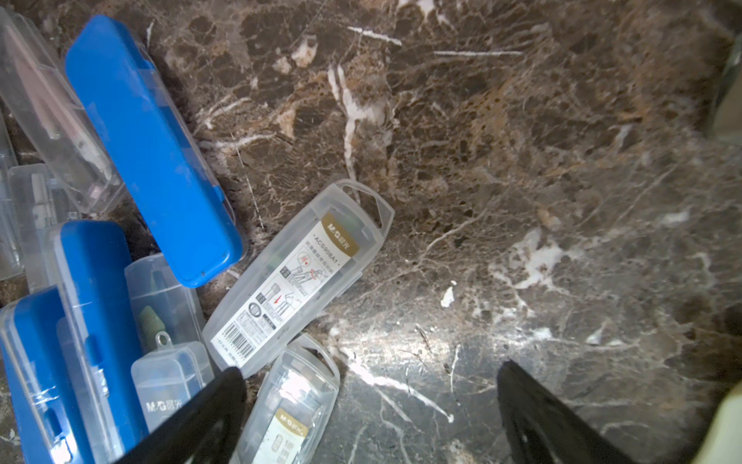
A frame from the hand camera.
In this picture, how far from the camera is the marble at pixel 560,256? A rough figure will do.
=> ~5in.
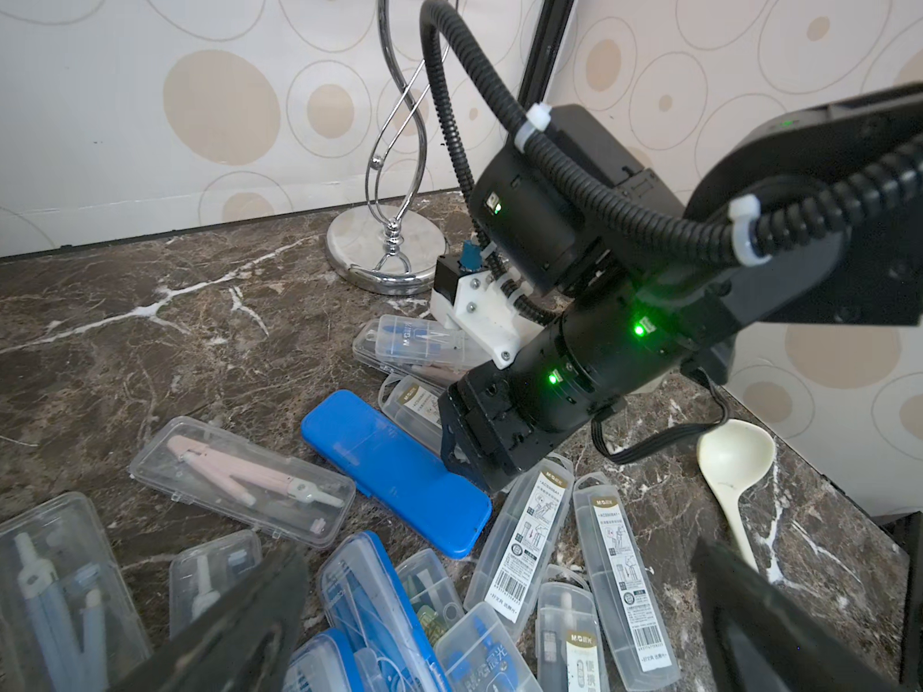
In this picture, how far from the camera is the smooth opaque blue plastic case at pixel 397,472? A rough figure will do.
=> ~12in.
